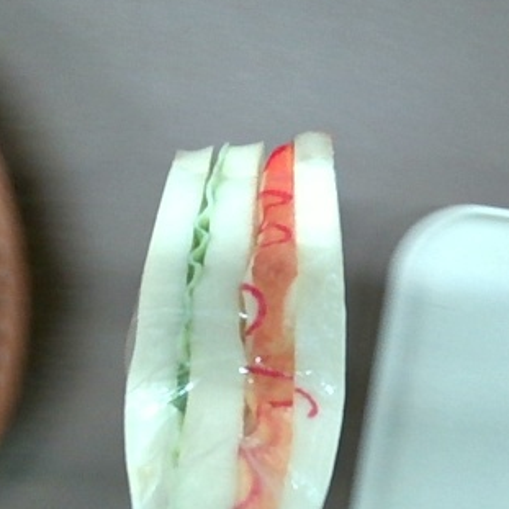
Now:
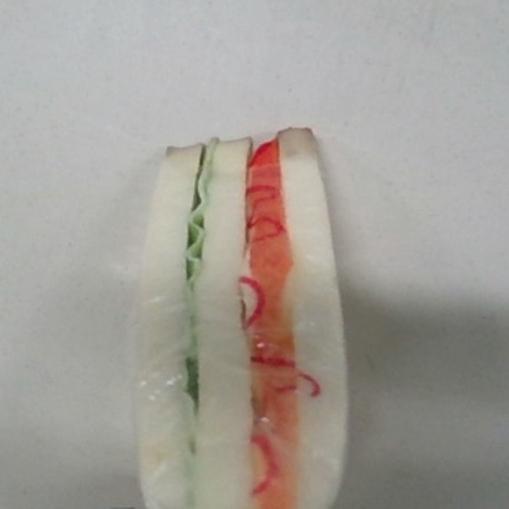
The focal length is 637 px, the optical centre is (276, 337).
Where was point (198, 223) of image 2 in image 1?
moved
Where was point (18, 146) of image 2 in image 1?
out of view
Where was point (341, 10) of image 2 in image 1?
out of view
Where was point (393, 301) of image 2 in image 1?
out of view
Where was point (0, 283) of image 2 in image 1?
out of view
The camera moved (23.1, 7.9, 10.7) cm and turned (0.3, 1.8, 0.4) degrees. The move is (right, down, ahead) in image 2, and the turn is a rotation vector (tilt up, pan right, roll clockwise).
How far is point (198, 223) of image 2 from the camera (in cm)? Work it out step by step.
In image 1: it moved, so can't triangulate
Depth by eye: about 16.7 cm
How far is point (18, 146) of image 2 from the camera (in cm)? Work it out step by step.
In image 1: out of view, so can't triangulate
Depth by eye: about 20.1 cm
